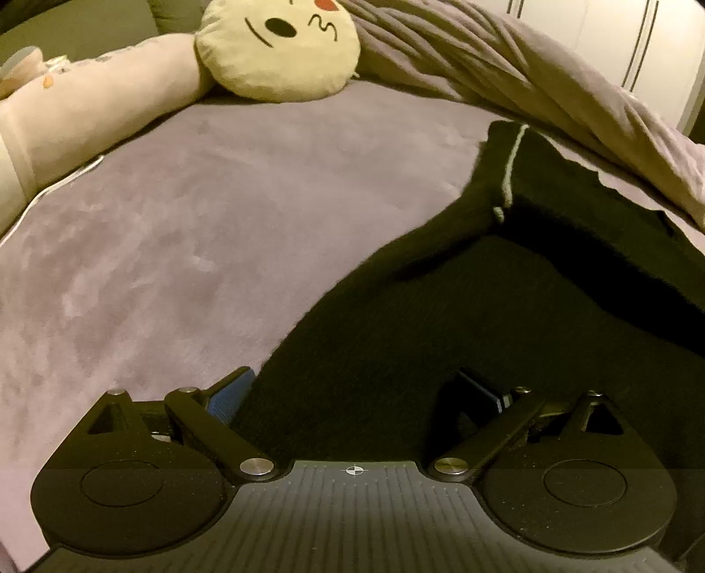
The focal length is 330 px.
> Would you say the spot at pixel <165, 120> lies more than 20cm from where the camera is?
Yep.
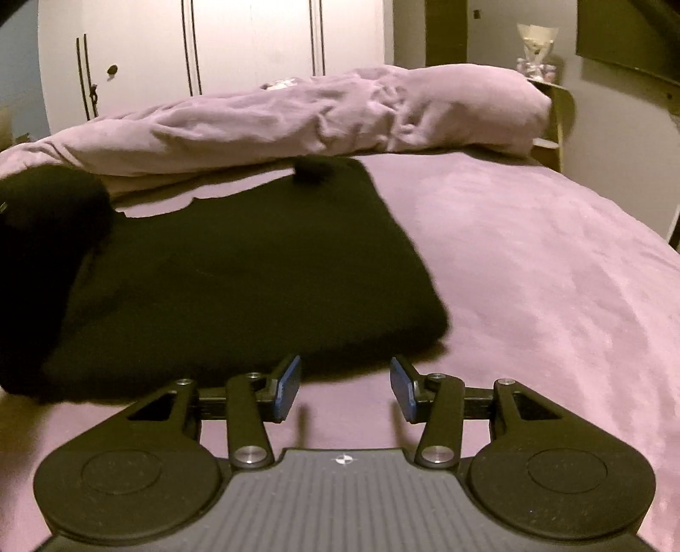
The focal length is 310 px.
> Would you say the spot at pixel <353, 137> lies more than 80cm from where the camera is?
Nope.
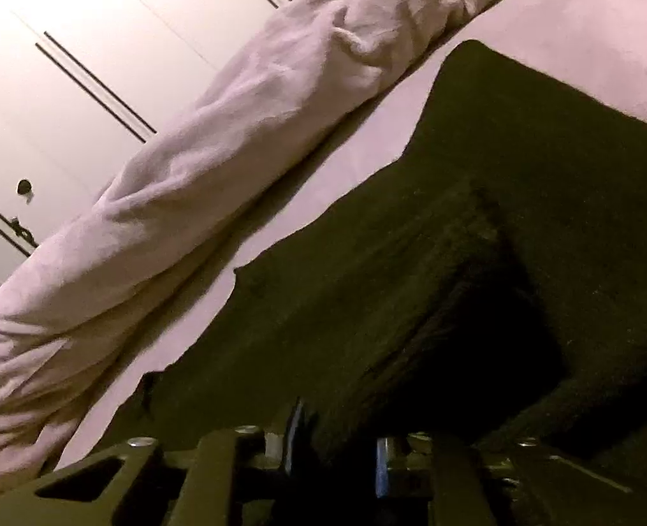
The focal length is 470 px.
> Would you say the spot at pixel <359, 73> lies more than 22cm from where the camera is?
Yep.
